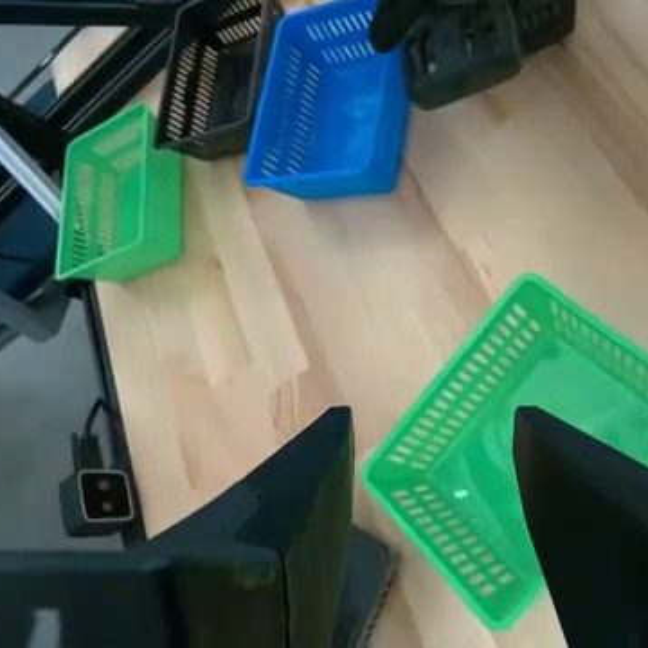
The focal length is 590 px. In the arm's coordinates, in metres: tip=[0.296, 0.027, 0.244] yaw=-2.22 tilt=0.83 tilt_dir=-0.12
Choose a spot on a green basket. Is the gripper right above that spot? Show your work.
Green basket: at (488, 458)
Where the gripper would land: (631, 496)
Error right in the image ~ -0.079 m
Error up in the image ~ 0.025 m
Image right, in the arm's axes = (cos(yaw), sin(yaw)) = (cos(-2.22), sin(-2.22)) = (-0.605, -0.797)
Image up, in the arm's axes = (-sin(yaw), cos(yaw)) = (0.797, -0.605)
Move = error right * image right + error up * image up = -0.079 * (-0.605, -0.797) + 0.025 * (0.797, -0.605) = (0.068, 0.048) m
New position = tip + move = (0.296, 0.027) + (0.068, 0.048) = (0.364, 0.075) m
Distance to move = sqrt(0.068**2 + 0.048**2) = 0.083 m
Lined up (within 0.02 m)? 0.083 >= 0.02, so no
